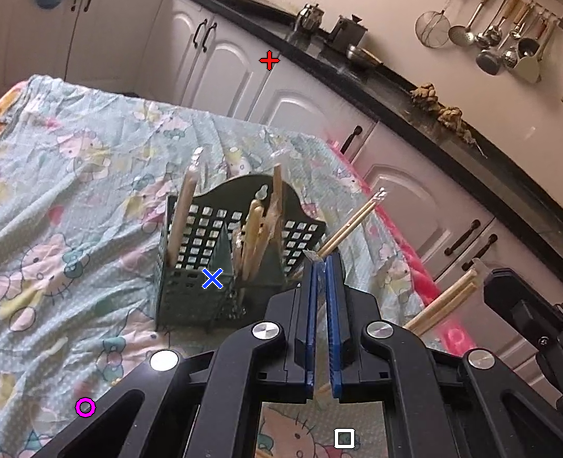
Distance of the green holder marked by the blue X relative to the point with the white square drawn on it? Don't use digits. twenty-three centimetres
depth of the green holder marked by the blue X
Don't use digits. twenty-seven centimetres
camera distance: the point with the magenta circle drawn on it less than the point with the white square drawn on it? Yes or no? yes
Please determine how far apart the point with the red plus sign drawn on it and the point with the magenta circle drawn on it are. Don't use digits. one hundred centimetres
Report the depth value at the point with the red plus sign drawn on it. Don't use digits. ninety-three centimetres
